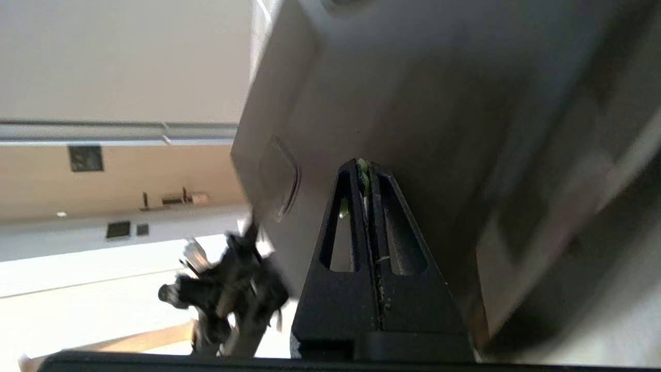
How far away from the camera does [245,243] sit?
0.609 metres

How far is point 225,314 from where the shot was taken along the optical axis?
623 millimetres

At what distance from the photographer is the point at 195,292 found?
23.00 inches

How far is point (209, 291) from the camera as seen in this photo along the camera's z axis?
1.960ft

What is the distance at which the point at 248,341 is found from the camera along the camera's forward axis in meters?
0.647

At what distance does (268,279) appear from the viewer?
2.049ft

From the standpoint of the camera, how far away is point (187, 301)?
57.7cm

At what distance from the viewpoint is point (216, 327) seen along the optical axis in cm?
62.3
